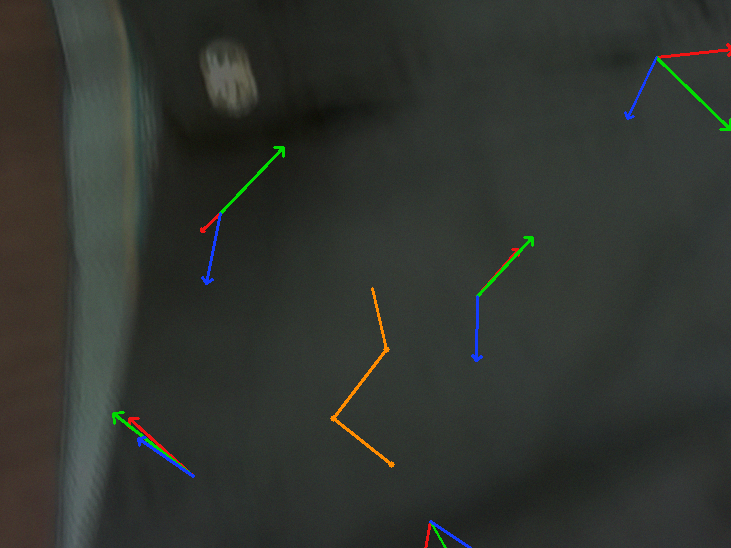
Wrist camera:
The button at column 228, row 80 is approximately 0.016 m in width.
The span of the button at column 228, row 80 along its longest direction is 0.027 m.
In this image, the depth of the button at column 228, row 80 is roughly 0.223 m.
